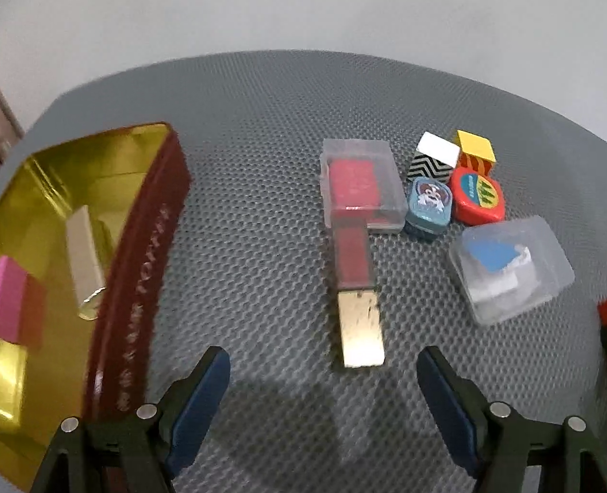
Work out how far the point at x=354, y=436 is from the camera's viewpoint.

I'd say 125 mm.

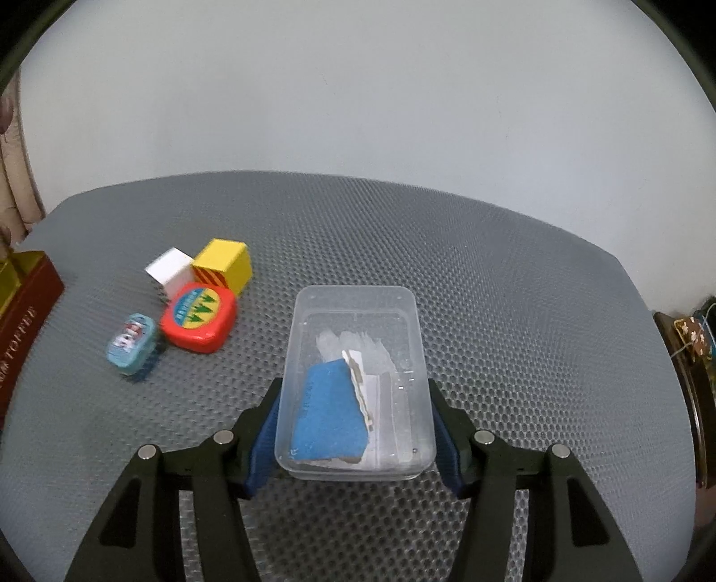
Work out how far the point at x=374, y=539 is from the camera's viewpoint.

I'd say 114 mm.

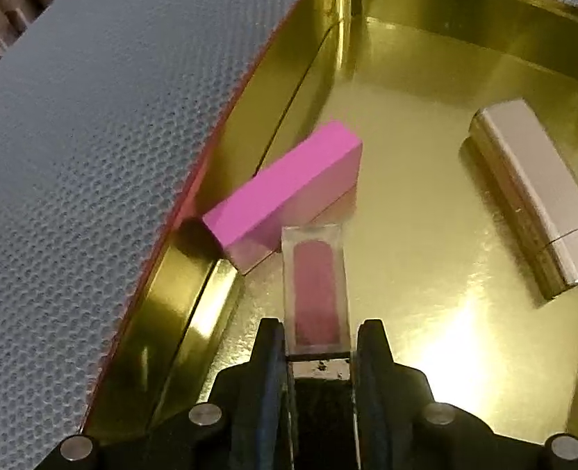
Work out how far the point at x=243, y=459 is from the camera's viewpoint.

I'd say 71 mm.

